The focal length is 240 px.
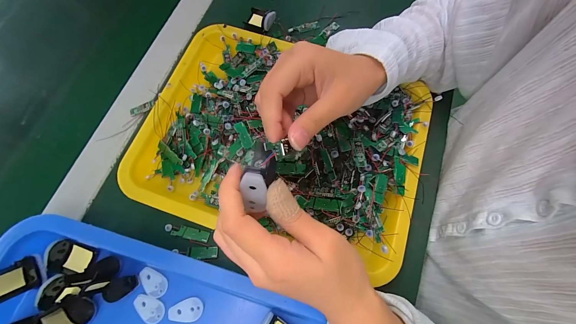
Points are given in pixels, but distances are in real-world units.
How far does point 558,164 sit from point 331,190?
0.177 meters

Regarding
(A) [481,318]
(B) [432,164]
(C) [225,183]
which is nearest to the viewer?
(C) [225,183]

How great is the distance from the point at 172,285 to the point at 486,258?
314mm

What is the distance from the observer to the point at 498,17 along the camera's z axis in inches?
8.62

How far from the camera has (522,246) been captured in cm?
18.9

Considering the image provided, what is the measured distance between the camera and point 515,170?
19.9 cm

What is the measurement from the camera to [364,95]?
7.40 inches

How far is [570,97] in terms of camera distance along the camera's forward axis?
177mm

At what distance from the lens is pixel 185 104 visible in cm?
32.2

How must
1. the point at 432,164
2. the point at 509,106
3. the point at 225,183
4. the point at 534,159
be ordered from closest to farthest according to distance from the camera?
1. the point at 225,183
2. the point at 534,159
3. the point at 509,106
4. the point at 432,164

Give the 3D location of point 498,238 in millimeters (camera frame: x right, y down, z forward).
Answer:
(180, 66, 209)

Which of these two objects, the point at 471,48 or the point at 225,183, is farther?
the point at 471,48

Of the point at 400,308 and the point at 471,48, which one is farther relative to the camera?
the point at 471,48

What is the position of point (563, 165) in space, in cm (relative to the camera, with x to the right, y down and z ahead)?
(19.9, 0.2, 17.5)

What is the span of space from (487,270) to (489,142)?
0.119 m

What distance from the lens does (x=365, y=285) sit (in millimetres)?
163

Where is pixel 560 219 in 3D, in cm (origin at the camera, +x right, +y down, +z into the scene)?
(19.2, 4.0, 17.1)

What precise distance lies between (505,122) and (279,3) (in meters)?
0.358

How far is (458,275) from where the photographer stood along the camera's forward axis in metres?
0.253

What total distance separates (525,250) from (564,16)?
17.7 centimetres

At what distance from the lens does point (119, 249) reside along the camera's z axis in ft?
0.806

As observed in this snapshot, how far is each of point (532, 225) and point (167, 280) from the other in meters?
0.341

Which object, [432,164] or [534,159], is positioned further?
[432,164]
